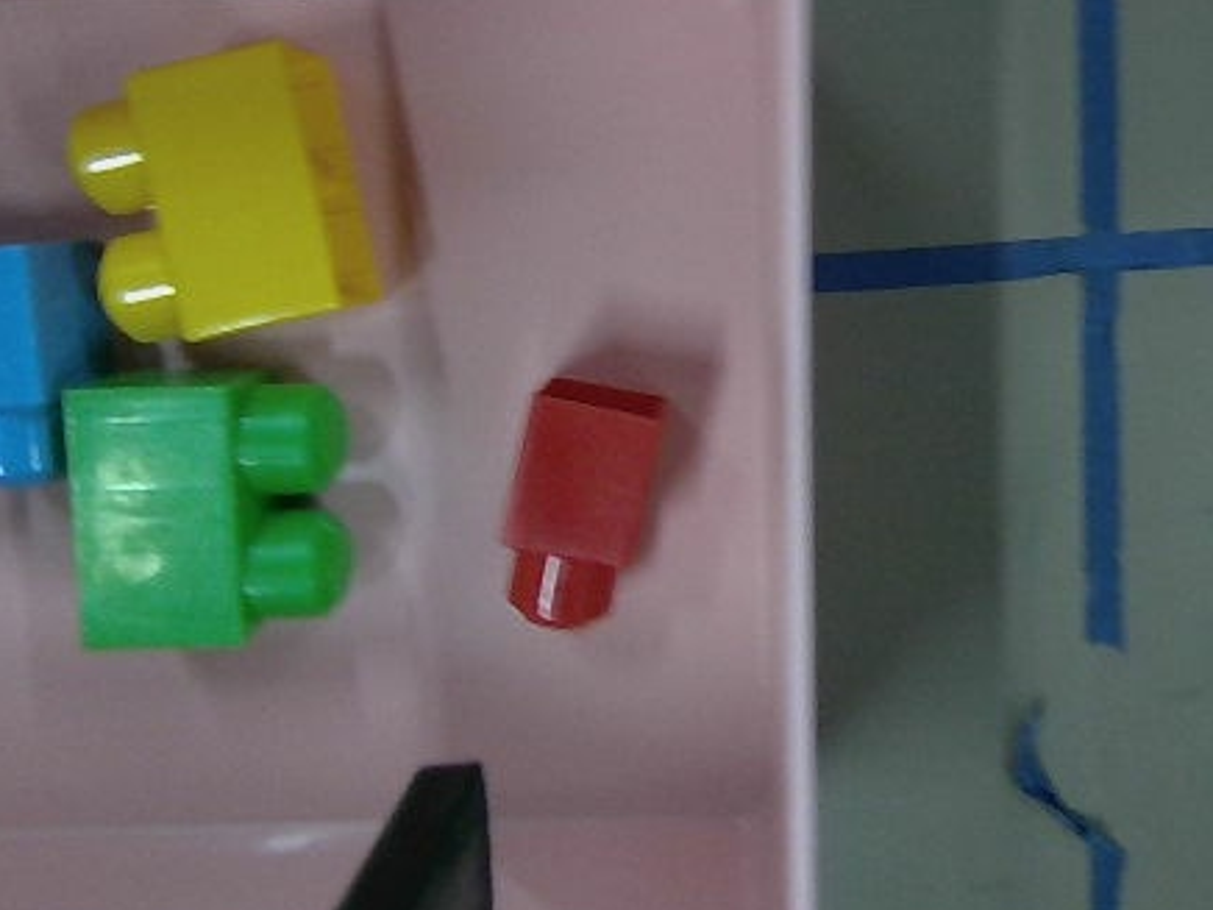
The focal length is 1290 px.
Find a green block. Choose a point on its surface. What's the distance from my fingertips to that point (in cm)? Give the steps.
Where the fingertips would meet: at (874, 788), depth ≈ 16.0 cm
Green block: at (196, 552), depth ≈ 30.4 cm
Forward = object depth − fingertip depth = 30.4 − 16.0 = 14.4 cm
Right of the fingertips ≈ -14.9 cm
Down from the fingertips ≈ -0.4 cm
Total distance = √(forward² + right² + down²) = √(14.4² + (-14.9)² + (-0.4)²) = 20.7 cm
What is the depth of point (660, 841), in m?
0.340
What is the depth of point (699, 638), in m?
0.341
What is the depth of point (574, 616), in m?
0.313
